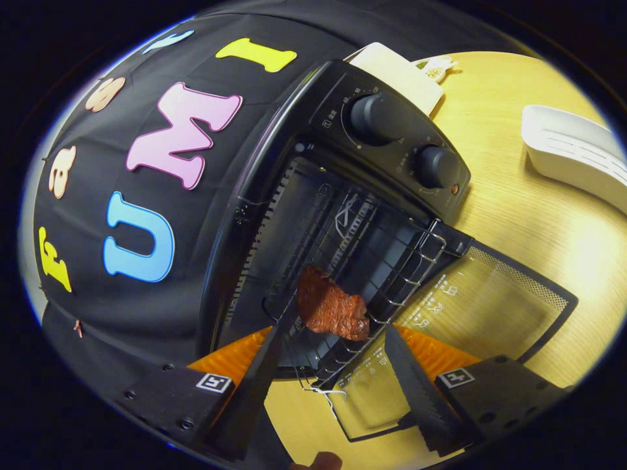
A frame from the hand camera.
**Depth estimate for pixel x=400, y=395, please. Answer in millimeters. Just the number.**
152

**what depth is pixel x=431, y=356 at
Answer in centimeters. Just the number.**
8.3

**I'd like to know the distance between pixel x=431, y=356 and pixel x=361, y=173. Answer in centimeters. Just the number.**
13.1

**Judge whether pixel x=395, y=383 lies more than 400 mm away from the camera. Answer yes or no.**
no

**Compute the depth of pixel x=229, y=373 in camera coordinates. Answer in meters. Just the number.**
0.077

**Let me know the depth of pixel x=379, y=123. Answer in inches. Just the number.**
3.9

